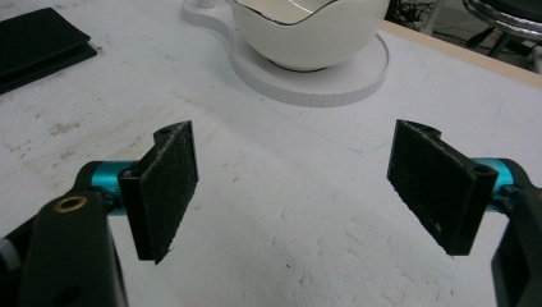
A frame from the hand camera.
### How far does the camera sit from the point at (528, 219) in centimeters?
About 6.3 centimetres

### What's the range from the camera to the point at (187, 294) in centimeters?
About 15.1 centimetres

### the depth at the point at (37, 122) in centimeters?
About 22.4 centimetres

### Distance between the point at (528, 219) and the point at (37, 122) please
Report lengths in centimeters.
About 29.9 centimetres

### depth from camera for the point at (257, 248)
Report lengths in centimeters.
About 16.9 centimetres

